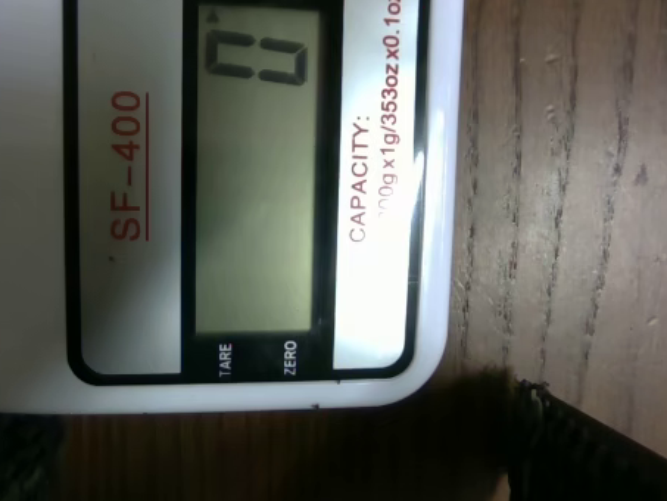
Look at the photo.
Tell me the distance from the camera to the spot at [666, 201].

10.2 cm

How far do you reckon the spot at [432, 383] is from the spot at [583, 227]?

4.4 cm

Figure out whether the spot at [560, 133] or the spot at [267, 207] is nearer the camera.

the spot at [267, 207]

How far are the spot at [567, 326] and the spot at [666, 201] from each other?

3.2 cm

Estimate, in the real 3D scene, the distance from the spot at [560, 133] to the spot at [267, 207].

6.1 cm

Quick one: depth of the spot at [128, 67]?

7.0 cm

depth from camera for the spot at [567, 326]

10.2 cm

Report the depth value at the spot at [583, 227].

10.1 cm

